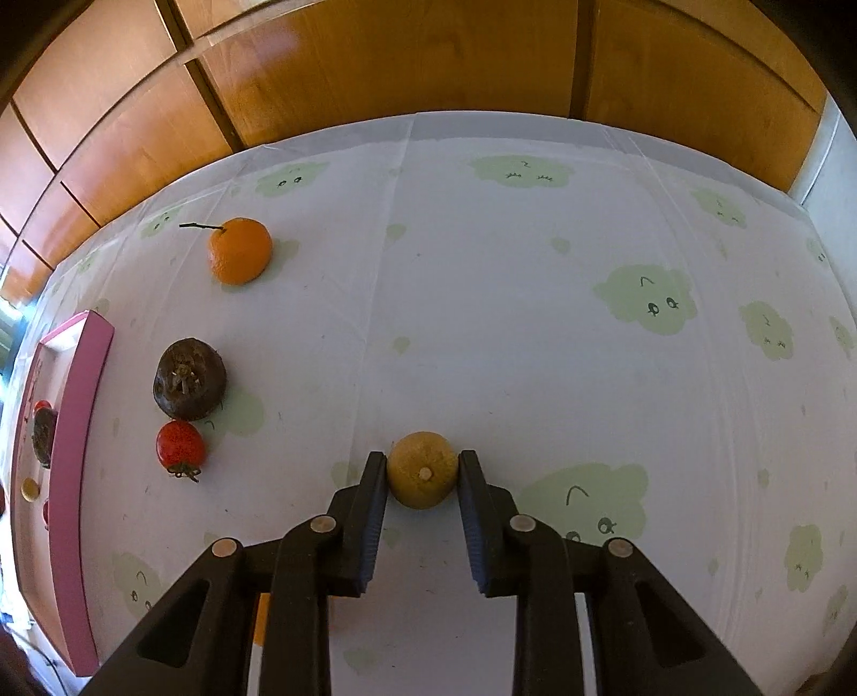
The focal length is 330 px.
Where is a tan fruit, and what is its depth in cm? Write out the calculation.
Location: (421, 462)
Edge pixels: (386, 470), (457, 470)
Apparent size = 457 - 386 = 71 px
Physical size ~ 2.4 cm
Depth = focal length * physical size / apparent size = 330 * 2.4 / 71 = 11.2 cm
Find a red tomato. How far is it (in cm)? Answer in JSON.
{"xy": [180, 443], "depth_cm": 11.9}
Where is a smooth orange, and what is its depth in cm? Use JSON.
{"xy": [239, 247], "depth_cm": 15.5}
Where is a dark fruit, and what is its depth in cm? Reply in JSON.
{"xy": [188, 387], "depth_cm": 12.8}
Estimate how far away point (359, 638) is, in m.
0.097
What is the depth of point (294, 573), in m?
0.061
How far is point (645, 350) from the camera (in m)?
0.129
